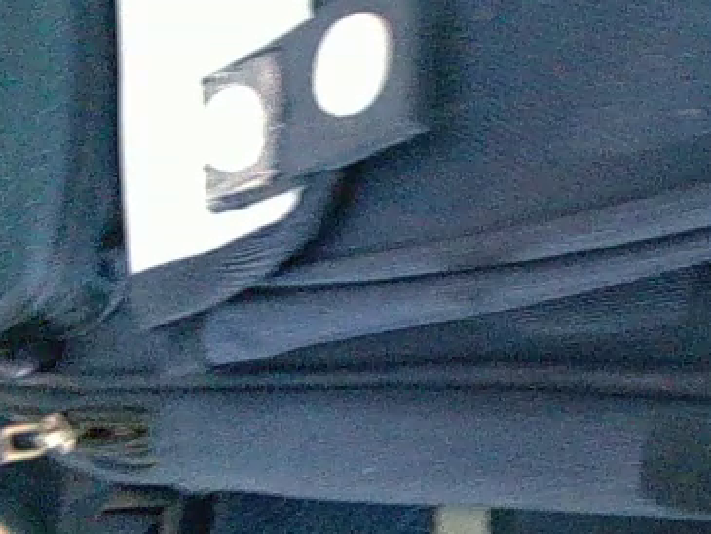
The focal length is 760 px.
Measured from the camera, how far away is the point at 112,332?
0.188 m

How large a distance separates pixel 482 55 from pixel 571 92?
1.6cm

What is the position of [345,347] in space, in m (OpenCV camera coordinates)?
(-0.001, 0.014, 0.136)

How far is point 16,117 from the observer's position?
0.194m

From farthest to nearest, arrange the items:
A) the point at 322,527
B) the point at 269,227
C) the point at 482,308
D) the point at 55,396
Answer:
1. the point at 55,396
2. the point at 322,527
3. the point at 269,227
4. the point at 482,308

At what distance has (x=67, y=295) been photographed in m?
0.185

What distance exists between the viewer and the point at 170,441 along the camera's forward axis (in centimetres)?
16.5

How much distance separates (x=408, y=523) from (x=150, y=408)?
0.211ft

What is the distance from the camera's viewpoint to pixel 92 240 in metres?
0.181

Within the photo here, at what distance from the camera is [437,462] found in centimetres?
11.9

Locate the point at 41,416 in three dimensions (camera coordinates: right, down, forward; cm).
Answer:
(-7.8, 3.8, 20.1)

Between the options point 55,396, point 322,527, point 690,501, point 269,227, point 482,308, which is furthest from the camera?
point 55,396

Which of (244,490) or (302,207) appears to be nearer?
(302,207)

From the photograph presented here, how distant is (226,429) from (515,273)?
73mm

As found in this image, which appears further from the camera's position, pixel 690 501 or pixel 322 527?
pixel 322 527

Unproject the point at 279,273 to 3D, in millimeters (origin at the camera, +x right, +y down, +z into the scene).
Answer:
(-13, 1, 135)

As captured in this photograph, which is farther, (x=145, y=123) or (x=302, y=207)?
(x=145, y=123)

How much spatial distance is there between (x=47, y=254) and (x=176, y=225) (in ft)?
0.137

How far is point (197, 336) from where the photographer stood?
0.508 ft

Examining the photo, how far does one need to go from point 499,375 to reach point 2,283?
0.132 m

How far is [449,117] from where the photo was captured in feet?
0.377

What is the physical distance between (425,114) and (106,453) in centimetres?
11.5

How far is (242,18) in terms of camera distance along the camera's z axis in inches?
5.59
